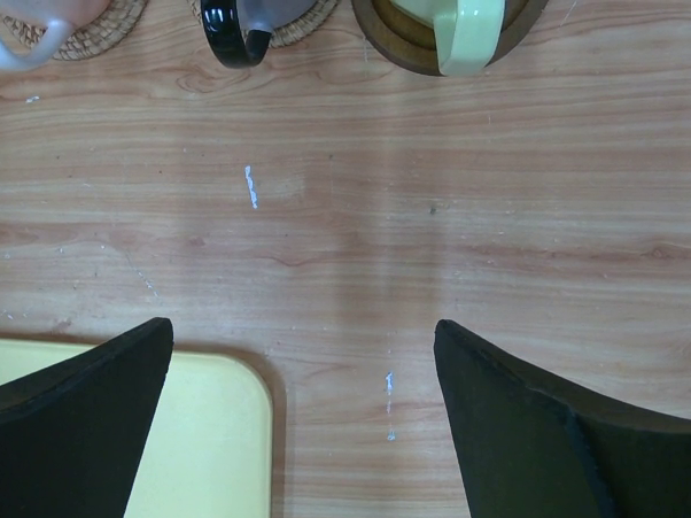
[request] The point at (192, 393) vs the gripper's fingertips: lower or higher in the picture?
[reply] Lower
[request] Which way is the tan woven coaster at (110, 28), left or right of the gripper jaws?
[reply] Left
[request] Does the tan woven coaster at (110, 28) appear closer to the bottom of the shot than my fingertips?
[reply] No
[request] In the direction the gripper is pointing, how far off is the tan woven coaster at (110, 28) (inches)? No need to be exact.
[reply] Approx. 8in
